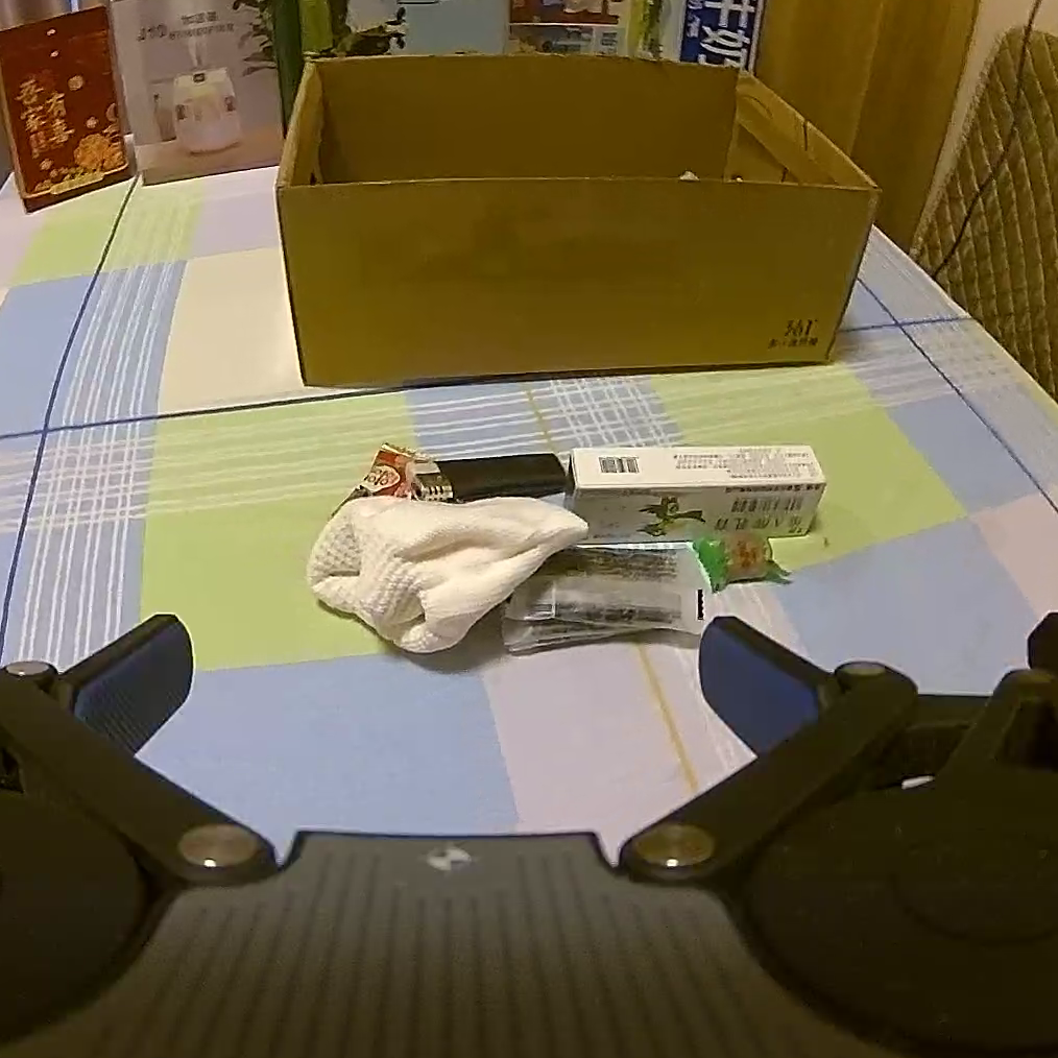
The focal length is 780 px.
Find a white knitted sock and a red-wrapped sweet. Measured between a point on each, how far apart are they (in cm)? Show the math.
White knitted sock: pixel (442, 571), depth ≈ 29.4 cm
Red-wrapped sweet: pixel (390, 469), depth ≈ 38.1 cm
Difference across the image ≈ 4.4 cm
Depth difference = 38.1 - 29.4 = 8.7 cm
Total distance = sqrt(difference across the image^2 + depth difference^2) = sqrt(4.4^2 + 8.7^2) = 9.7 cm
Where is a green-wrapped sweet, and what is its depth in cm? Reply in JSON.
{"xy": [740, 557], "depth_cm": 34.1}
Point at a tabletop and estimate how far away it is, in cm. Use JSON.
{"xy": [72, 357], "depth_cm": 46.6}
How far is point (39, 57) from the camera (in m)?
0.531
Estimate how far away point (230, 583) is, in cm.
34.6
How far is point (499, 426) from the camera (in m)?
0.427
